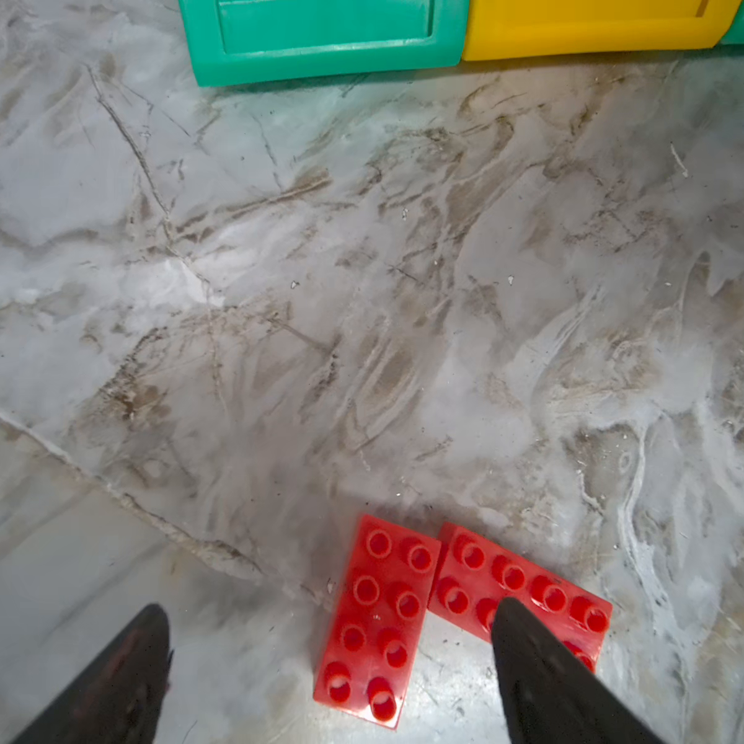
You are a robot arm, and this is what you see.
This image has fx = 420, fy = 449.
Q1. How far forward must the end effector still travel before its fingertips draw level with the long red brick at column 376, row 621? Tell me briefly.
A1. The long red brick at column 376, row 621: 3.8 cm.

Q2. On which side, left or right, of the fingers is the long red brick at column 376, row 621? Tell me briefly.
A2. Should be right.

